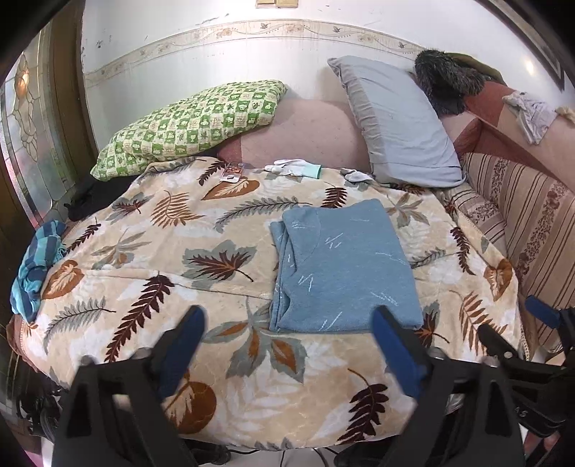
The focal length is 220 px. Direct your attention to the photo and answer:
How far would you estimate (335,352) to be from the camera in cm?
28.1

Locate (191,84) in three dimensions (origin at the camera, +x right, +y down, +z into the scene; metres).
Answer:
(-0.424, -0.725, 0.713)

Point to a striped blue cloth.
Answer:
(35,265)

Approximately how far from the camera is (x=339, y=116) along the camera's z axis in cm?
63.5

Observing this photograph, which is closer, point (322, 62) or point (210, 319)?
point (210, 319)

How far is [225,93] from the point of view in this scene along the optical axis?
0.561 meters

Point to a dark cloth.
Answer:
(92, 198)

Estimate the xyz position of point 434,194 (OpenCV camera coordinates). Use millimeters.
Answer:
(491, -177, 600)

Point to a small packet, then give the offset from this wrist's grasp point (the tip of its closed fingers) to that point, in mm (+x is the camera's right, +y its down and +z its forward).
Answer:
(233, 170), offset (-159, -264, 488)

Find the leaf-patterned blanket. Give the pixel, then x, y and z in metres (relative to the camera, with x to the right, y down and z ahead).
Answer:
[173, 229], at (-0.254, -0.039, 0.445)

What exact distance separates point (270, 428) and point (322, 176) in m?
0.630

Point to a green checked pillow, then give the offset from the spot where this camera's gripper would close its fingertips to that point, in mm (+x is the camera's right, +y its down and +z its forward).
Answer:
(194, 122), offset (-272, -401, 401)

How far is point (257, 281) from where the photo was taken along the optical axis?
1.192 feet

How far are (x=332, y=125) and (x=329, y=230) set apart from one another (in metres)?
0.423

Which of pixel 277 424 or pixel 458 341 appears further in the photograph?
pixel 458 341

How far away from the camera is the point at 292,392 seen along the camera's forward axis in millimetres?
239

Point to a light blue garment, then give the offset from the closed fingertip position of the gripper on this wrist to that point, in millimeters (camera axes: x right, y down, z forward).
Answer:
(341, 265), offset (91, -5, 224)

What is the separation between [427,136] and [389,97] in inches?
6.92

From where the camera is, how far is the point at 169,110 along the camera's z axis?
0.550 metres

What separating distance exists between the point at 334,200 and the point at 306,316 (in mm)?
357

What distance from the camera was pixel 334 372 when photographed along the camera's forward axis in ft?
0.849

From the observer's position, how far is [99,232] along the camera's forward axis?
1.400 feet

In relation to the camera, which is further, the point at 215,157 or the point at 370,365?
the point at 215,157
